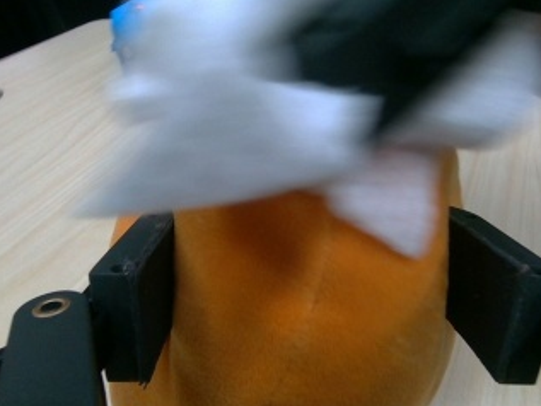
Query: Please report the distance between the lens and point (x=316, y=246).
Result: 3 in.
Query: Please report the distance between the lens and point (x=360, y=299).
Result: 3 in.
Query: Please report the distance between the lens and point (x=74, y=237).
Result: 9 in.
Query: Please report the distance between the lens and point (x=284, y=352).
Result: 3 in.
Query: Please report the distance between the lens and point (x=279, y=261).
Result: 3 in.
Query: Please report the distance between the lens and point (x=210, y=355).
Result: 3 in.
